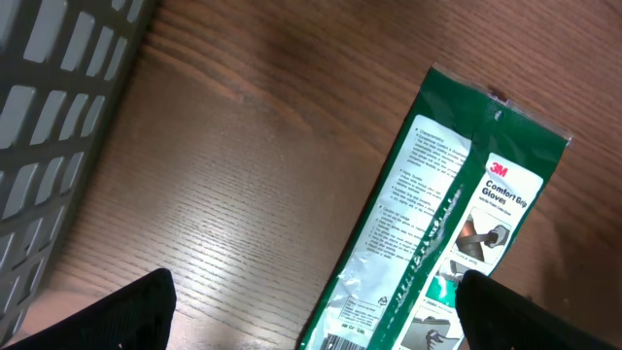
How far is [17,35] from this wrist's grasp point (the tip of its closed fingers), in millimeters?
131

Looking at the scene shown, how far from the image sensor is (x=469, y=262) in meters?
0.264

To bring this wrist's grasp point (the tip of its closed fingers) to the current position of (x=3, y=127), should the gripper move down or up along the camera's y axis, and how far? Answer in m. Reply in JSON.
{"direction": "up", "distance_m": 0.052}

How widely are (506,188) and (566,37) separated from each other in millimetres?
138

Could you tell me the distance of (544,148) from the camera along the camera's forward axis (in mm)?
266

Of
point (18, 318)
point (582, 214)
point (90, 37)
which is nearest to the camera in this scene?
point (90, 37)

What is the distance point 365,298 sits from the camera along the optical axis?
0.264 metres

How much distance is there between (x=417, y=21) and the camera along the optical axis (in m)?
0.249

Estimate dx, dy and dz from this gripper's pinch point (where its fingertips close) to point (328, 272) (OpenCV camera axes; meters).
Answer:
(0.013, 0.049, 0.174)

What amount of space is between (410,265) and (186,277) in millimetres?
185

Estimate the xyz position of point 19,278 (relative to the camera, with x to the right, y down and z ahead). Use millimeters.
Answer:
(-168, 59, 179)

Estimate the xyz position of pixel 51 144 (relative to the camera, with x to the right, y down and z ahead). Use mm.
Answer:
(-129, -16, 154)

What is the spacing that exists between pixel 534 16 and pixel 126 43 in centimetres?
30.9

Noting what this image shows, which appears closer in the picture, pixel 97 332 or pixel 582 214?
pixel 97 332

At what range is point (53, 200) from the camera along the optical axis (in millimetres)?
181

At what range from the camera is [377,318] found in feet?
0.872

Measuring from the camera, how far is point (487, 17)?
25.5cm

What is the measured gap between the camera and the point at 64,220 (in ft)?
0.697

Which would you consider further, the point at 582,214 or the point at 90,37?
the point at 582,214

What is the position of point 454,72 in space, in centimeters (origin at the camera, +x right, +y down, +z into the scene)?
(11.5, -8.5, 25.8)

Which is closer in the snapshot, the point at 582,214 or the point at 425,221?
the point at 425,221

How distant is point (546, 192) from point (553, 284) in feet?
0.296

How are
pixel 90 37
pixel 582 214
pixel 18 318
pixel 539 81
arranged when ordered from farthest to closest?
pixel 582 214 → pixel 539 81 → pixel 18 318 → pixel 90 37

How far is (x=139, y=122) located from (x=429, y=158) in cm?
22.6

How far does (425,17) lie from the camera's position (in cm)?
24.9

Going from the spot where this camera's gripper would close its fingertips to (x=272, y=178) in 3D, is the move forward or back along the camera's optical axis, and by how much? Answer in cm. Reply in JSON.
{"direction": "forward", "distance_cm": 15.8}

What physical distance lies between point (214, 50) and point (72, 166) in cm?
12.3
